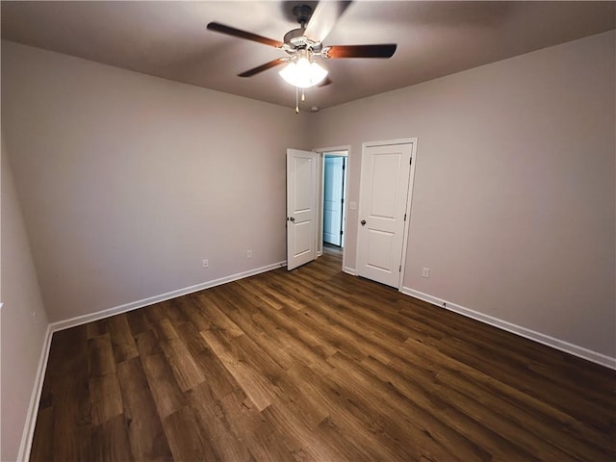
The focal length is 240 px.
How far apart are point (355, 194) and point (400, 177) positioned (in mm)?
744

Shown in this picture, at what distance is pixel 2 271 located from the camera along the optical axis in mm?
1421

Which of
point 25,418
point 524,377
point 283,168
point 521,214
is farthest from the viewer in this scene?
point 283,168

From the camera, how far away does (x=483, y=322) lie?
8.49ft

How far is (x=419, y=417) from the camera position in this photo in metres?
1.57

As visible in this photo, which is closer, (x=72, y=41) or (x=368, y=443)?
(x=368, y=443)

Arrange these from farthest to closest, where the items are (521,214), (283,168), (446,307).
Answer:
(283,168) → (446,307) → (521,214)

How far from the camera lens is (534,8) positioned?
1.51 metres

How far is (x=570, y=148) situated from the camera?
1.98 metres

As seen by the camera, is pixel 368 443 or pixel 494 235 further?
pixel 494 235

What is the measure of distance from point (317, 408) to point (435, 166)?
2.66 m

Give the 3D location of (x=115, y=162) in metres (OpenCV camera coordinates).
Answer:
(-1.98, -0.70, 2.46)

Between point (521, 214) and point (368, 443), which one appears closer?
point (368, 443)

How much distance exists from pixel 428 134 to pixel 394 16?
1.46 metres

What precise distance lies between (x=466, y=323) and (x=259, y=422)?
7.47 feet

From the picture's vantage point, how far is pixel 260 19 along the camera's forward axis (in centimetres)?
164

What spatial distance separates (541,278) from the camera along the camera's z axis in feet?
7.30

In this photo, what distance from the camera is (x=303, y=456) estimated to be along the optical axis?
1343 mm

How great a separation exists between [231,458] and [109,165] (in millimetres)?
2732

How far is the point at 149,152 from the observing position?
2643mm

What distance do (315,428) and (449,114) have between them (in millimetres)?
3104

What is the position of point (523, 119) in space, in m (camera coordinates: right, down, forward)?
(1.94, -1.00, 2.16)

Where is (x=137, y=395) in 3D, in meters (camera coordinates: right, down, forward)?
(-1.21, 1.16, 1.70)
